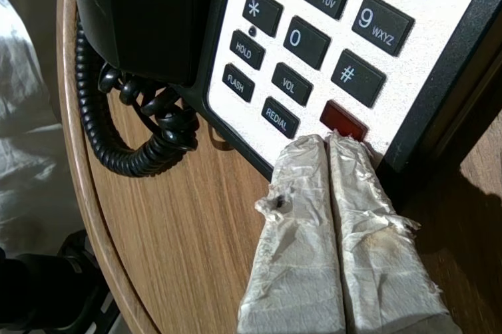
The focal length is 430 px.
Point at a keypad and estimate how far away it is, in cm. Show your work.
Location: (305, 42)
Opposite edges: (296, 56), (315, 28)
Span in pixels = √((315 − 296)² + (56 − 28)²) = 34 px
True span ≈ 1.0 cm
Distance from the camera = focal length × true span ÷ span in pixels = 430 × 1.0 ÷ 34 = 12.6 cm
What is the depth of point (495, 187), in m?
0.132
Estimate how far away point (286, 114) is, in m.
0.137
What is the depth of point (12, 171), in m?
0.497
